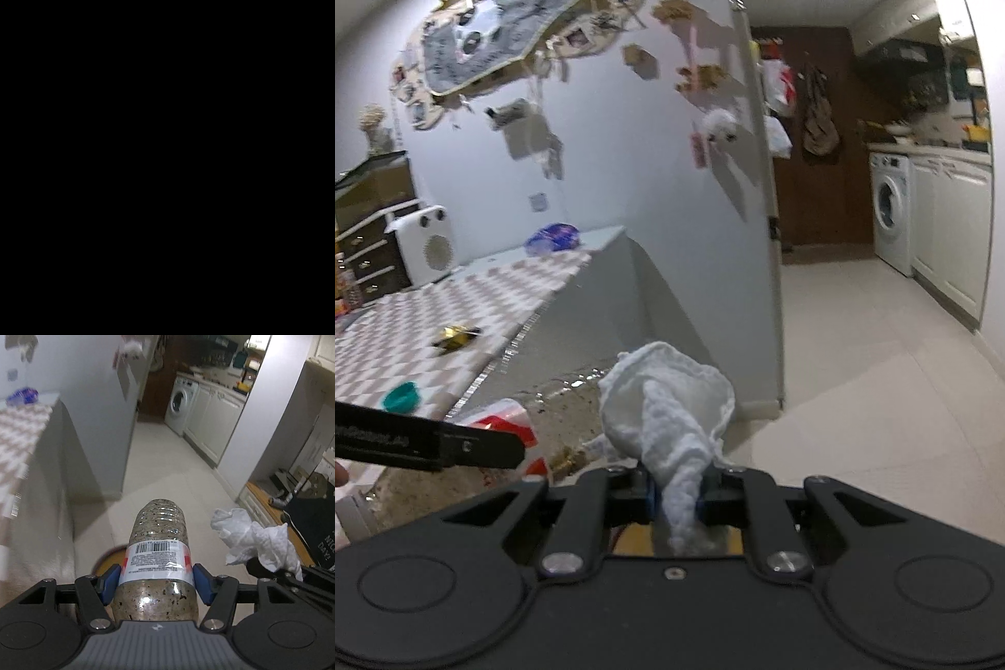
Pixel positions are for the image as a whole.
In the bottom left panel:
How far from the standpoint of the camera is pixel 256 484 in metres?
1.646

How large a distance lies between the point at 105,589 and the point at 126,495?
1.375 metres

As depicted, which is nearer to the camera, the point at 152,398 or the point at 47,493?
the point at 47,493

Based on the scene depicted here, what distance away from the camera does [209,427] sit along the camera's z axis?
2.088 meters

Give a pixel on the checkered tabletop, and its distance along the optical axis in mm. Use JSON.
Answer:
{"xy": [2, 438], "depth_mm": 306}

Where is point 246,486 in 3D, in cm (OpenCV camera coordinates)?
(72.4, -16.3, 165.7)

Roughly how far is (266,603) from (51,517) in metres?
0.546

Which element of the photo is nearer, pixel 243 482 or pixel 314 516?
pixel 314 516

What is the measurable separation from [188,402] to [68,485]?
1999mm

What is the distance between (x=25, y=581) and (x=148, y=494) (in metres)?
1.333

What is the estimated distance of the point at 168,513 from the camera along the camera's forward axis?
0.172 metres

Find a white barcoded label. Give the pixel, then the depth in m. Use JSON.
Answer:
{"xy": [158, 556], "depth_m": 0.126}

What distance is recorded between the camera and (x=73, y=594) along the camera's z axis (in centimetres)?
8.3

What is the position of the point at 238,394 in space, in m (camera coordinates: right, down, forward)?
(0.704, -1.092, 1.613)

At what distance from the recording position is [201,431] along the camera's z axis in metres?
2.235

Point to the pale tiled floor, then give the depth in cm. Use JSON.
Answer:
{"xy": [170, 468], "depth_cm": 190.7}

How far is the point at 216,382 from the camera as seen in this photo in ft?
7.725

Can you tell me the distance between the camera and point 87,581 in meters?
0.091

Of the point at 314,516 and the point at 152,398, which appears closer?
the point at 314,516

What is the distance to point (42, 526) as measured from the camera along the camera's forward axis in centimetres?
35.5
